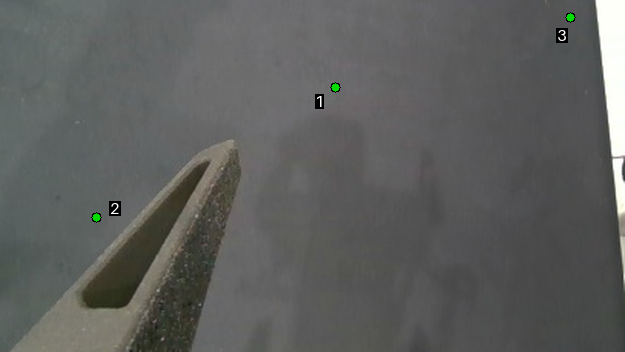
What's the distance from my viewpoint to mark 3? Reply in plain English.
From the lens, mark 3 is about 431 millimeters away.

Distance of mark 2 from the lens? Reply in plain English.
Mark 2 has a depth from the camera of 347 millimeters.

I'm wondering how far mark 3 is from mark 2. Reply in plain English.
distance from mark 2 to mark 3 is roughly 423 millimeters

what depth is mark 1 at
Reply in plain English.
Looking through the camera, mark 1 is about 391 millimeters away.

